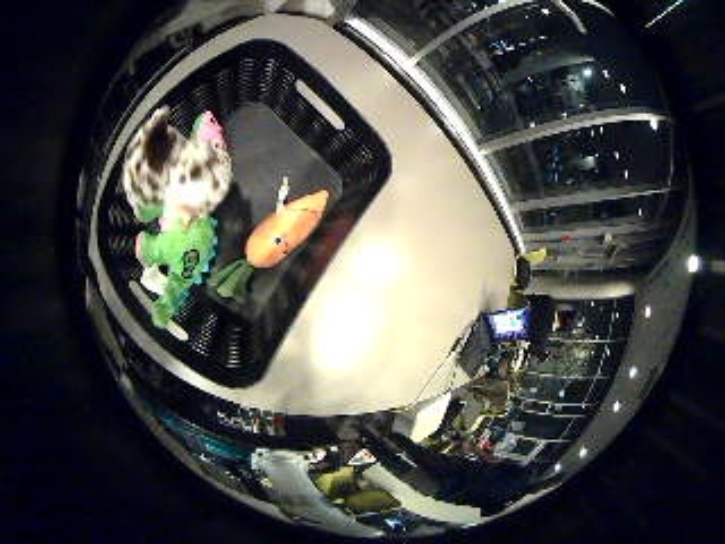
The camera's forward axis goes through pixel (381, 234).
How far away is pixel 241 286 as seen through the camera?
0.186 metres

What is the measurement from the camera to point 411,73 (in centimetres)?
117.5

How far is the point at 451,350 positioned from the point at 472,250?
0.412 m

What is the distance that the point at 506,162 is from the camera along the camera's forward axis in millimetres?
2116

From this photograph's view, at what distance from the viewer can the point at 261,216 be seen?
23.6cm

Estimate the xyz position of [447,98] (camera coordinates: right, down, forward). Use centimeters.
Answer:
(68.1, -140.3, 150.4)

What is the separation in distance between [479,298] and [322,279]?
72.4 cm

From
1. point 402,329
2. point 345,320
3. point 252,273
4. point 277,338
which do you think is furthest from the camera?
point 402,329

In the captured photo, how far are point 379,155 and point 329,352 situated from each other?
14.79 inches

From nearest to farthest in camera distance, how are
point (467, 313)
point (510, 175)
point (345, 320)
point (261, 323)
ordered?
point (261, 323) < point (345, 320) < point (467, 313) < point (510, 175)

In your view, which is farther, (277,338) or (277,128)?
(277,128)

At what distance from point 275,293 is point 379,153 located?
268 mm

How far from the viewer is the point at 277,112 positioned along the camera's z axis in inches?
9.56

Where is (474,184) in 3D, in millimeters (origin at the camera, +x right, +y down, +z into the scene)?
(419, -200, 726)

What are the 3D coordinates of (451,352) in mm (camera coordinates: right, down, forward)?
(258, 480, 534)

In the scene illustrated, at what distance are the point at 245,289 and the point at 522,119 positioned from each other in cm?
241.9

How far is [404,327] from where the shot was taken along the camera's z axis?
0.407 m

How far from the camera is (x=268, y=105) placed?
233 millimetres

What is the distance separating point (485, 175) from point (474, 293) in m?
1.686

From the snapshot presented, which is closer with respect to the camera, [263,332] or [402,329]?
[263,332]

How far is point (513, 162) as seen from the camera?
207.4 centimetres

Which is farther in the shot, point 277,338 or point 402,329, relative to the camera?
point 402,329

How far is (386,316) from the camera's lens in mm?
376
